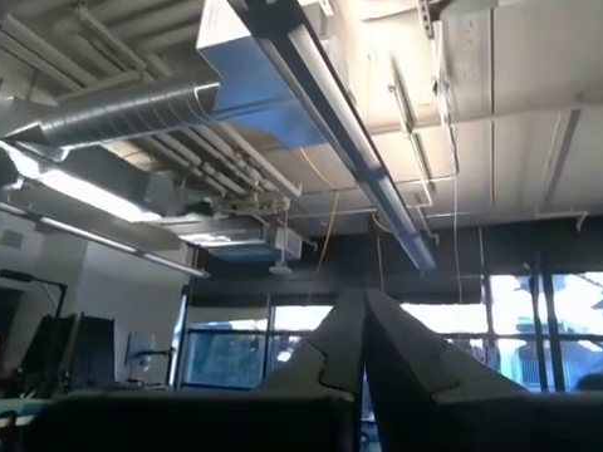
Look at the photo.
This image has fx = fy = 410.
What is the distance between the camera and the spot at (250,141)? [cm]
358.0 centimeters
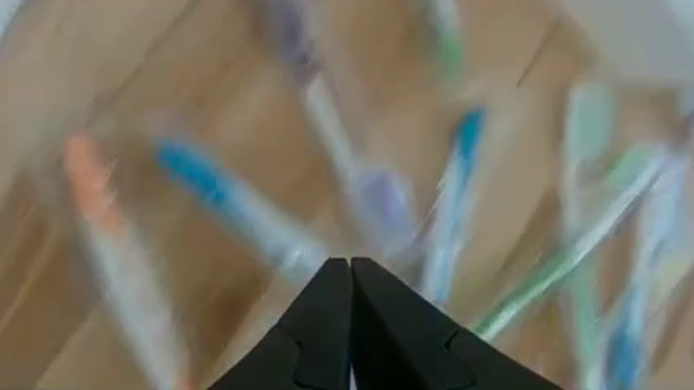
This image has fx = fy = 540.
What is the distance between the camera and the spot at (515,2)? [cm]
22.4 centimeters
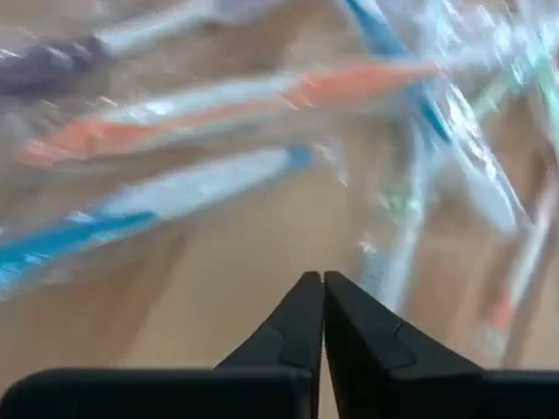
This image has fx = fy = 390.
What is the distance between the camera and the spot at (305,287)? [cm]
9.1 centimeters
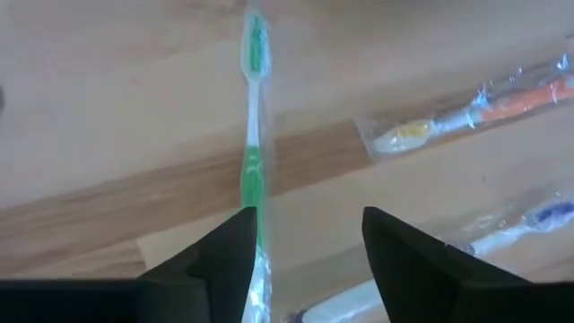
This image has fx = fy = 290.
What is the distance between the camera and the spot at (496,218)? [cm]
17.5 centimeters
